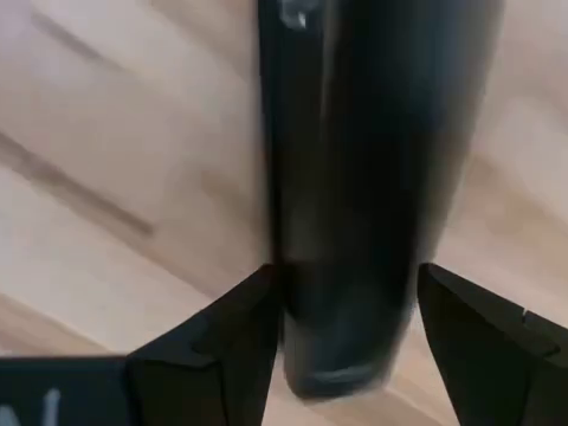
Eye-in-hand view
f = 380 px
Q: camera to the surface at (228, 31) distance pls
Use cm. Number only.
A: 11.3
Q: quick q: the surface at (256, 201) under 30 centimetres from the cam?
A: yes
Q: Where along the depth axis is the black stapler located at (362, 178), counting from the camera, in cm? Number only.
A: 10.8
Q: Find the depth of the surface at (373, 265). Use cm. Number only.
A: 11.6
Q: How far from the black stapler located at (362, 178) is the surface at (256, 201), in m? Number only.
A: 0.039
